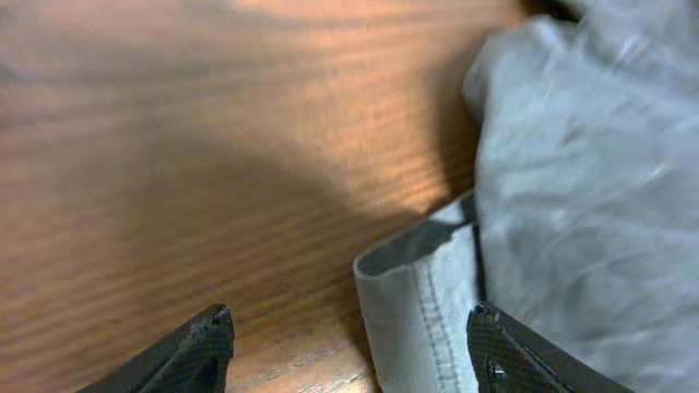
Question: How much further along its pointing direction must the tool tip go to reach the level of the cloth at (581, 88)? Measure in centimeters. Roughly is fine.
Answer: 7 cm along the approach axis.

Question: Tell me the up/down offset of the cloth at (581, 88) relative to the end effector's line of sight in the wrist image. Measure in centimeters. Roughly is fine.
Answer: Shift 5 cm up to line up.

Question: From the wrist camera view, is the cloth at (581, 88) on the gripper's left side? (Y/N)
Answer: N

